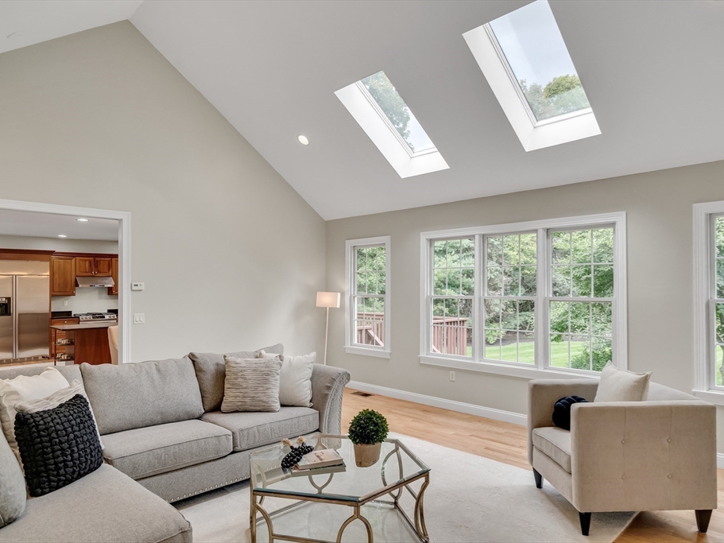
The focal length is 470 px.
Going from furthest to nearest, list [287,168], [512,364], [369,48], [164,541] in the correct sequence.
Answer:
[287,168]
[512,364]
[369,48]
[164,541]

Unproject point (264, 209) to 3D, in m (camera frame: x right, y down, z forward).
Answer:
(-1.25, -0.80, 6.08)

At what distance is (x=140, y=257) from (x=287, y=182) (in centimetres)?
216

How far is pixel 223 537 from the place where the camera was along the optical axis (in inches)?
102

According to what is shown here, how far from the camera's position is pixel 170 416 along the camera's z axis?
325 cm

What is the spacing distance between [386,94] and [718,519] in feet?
14.1

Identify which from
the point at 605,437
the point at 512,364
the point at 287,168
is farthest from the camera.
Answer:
the point at 287,168

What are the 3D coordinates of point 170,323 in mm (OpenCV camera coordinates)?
(-2074, 560, 5159)

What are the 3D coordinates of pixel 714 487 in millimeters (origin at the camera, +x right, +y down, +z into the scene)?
(1957, 1201, 2534)

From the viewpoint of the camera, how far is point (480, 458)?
12.3ft

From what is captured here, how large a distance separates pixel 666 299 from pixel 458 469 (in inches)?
86.7

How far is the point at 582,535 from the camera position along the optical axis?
258cm

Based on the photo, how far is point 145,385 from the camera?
3234 mm

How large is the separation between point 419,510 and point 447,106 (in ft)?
10.6

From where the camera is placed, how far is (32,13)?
3.50 m

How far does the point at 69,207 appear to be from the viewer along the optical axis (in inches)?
179

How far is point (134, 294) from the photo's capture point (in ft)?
16.1

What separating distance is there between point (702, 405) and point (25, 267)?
1073cm

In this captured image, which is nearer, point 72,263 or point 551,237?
point 551,237

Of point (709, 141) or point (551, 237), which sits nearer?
point (709, 141)

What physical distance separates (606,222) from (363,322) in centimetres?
341

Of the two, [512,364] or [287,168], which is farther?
[287,168]

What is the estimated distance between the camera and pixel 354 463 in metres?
2.53
